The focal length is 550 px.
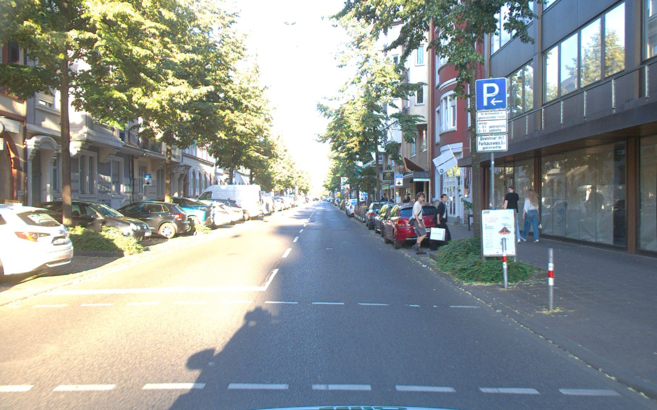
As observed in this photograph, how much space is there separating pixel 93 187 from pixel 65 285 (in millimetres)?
20837

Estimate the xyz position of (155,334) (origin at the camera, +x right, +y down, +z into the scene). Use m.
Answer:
(-2.07, 1.47, 6.39)

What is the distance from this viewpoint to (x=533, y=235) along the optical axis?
18.1 m

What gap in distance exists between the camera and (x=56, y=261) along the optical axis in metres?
10.8

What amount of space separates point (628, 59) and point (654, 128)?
2.67 metres

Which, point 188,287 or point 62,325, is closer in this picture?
point 62,325

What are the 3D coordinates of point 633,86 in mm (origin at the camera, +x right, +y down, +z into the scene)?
(7350, -2709, 13574)

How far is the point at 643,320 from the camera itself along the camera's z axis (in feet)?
22.9

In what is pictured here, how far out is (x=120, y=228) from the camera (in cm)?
1703

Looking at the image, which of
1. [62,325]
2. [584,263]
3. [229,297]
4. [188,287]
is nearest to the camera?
[62,325]

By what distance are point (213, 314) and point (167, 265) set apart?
6.46 metres

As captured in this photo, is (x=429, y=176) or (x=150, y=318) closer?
(x=150, y=318)

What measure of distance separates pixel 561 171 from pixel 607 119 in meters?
5.87

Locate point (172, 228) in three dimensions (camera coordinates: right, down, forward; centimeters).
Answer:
(-659, 104, 2264)

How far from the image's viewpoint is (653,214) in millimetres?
13008

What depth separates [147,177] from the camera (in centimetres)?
3597

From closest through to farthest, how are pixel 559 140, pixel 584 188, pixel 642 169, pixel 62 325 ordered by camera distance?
pixel 62 325 → pixel 642 169 → pixel 559 140 → pixel 584 188

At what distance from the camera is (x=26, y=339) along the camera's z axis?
627 centimetres

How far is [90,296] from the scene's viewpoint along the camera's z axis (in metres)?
9.13

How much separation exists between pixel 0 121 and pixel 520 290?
18.3 metres

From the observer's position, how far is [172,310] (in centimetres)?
781

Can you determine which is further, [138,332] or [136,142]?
[136,142]

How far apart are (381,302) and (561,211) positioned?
1152 cm
